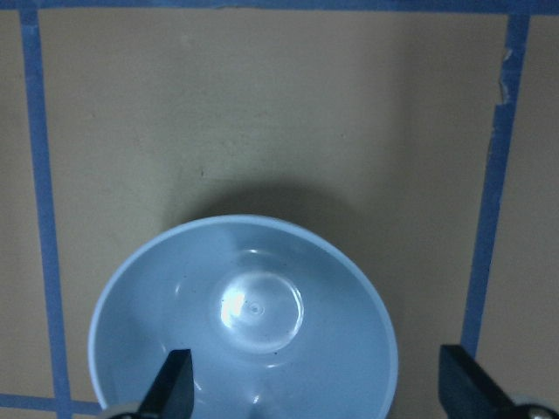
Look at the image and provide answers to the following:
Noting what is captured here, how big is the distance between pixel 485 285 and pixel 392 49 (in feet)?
0.452

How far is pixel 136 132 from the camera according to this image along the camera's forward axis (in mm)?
216

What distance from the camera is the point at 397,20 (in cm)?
19.6

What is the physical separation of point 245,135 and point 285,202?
42mm

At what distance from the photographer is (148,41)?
0.204 metres

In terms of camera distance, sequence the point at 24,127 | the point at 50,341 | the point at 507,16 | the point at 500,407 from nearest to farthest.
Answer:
the point at 500,407, the point at 507,16, the point at 24,127, the point at 50,341

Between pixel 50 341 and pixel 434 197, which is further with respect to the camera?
pixel 50 341

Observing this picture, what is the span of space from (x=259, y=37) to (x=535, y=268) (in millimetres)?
190

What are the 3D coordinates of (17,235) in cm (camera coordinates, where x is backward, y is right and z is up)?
(-23.4, -15.5, -1.6)

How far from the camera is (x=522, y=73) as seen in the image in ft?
0.650

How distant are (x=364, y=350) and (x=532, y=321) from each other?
0.338 feet

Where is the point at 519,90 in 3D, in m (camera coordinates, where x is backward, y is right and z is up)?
(-0.200, 0.114, 0.058)

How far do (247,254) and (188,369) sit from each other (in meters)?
0.087

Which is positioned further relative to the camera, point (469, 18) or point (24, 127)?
point (24, 127)

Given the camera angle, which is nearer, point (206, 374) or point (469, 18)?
point (469, 18)

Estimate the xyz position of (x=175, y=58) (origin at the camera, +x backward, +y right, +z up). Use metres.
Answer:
(-0.206, -0.056, 0.076)

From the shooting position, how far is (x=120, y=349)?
0.200 m

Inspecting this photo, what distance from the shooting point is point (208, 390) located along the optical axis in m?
0.223

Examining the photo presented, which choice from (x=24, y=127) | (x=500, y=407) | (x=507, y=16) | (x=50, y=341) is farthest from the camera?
(x=50, y=341)

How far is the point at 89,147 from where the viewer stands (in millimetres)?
219

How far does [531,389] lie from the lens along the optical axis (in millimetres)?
248

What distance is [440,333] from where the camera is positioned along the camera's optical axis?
239 mm

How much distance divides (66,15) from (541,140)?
0.245 meters
